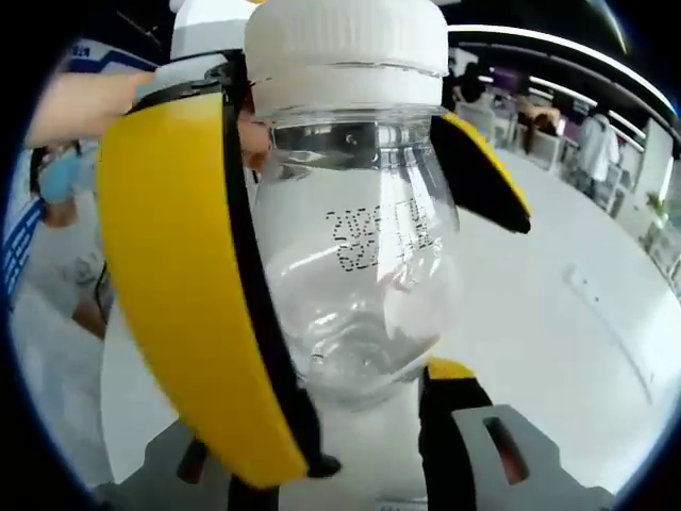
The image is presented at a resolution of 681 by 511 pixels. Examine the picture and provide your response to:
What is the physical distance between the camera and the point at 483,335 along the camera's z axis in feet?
0.524

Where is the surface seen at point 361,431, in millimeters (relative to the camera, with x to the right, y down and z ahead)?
(7, 111, 115)

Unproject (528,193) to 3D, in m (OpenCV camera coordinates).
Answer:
(0.395, -0.148, 0.371)

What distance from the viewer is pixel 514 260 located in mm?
223

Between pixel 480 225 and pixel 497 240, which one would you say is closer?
pixel 497 240

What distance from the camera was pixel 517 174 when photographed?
46.0 centimetres

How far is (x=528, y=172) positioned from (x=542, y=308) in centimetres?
55.4

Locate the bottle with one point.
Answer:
(362, 266)

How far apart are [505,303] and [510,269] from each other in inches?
2.17

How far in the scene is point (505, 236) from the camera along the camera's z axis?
0.256m

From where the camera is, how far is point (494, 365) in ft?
0.453

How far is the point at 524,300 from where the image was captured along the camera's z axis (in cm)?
18.0

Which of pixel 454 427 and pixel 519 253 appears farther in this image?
pixel 519 253

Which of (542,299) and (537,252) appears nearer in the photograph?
(542,299)

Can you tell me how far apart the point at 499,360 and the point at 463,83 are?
3214mm

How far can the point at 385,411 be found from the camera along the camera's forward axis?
125 millimetres

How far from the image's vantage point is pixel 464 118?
1896 mm
